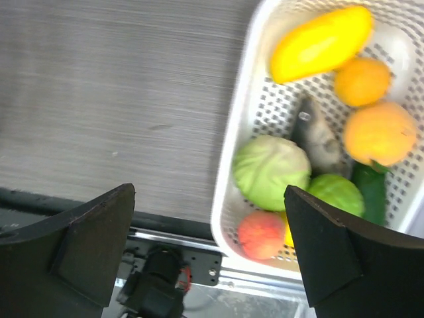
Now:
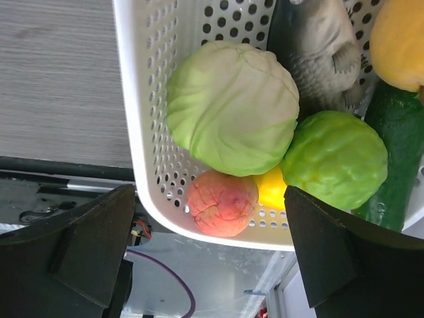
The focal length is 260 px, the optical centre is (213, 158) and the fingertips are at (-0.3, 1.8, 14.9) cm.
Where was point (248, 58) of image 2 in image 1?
[282, 141]
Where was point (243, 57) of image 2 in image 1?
[279, 140]
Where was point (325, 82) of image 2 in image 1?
[322, 157]
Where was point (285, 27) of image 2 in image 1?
[298, 131]
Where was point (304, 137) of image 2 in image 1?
[313, 185]
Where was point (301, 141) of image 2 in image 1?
[312, 187]
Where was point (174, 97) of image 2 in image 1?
[242, 159]
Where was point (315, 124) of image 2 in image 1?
[319, 178]
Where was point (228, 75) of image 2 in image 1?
[273, 147]
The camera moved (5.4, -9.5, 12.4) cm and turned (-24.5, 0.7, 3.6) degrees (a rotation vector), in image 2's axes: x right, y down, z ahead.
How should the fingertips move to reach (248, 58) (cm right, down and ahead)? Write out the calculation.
Match in image 1: (282, 141)
Lens distortion: small
With the camera's turn undone = (282, 141) rotated by (24.5, -0.7, -3.6) degrees = (283, 14)
Parallax in y = 14 - 58 = -44 px
Pixels from centre = 14 - 158 = -144 px
Depth = (focal length · move down - pixels from centre · move ahead) / parallax = (260 · (-9.5) - (-144) · 12.4) / (-44) = (-2470 - (-1785.6)) / (-44) = -684.4 / (-44) = 15.6 cm
Right of the camera = (x - centre x) · depth / focal length = (248 - 213) · 15.6 / 260 = 2.1 cm
Down from the camera = (y - centre y) · depth / focal length = (58 - 158) · 15.6 / 260 = -6.0 cm
Offset = (right, down, depth) - fingertips = (2.1, -6.0, 15.6) - (-0.3, 1.8, 14.9) = (2.4, -7.8, 0.7) cm
If I closed now, would that point be between the fingertips? no
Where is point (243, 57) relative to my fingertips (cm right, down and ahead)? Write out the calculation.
Match in image 1: (279, 140)
Lens distortion: small
With the camera's turn undone = (279, 140) rotated by (24.5, -0.7, -3.6) degrees = (279, 12)
Parallax in y = 12 - 57 = -45 px
Pixels from centre = 12 - 158 = -146 px
Depth = (focal length · move down - pixels from centre · move ahead) / parallax = (260 · (-9.5) - (-146) · 12.4) / (-45) = (-2470 - (-1810.4)) / (-45) = -659.6 / (-45) = 14.7 cm
Right of the camera = (x - centre x) · depth / focal length = (243 - 213) · 14.7 / 260 = 1.7 cm
Down from the camera = (y - centre y) · depth / focal length = (57 - 158) · 14.7 / 260 = -5.7 cm
Offset = (right, down, depth) - fingertips = (1.7, -5.7, 14.7) - (-0.3, 1.8, 14.9) = (2.0, -7.5, -0.2) cm
If I closed now, would that point be between the fingertips? no
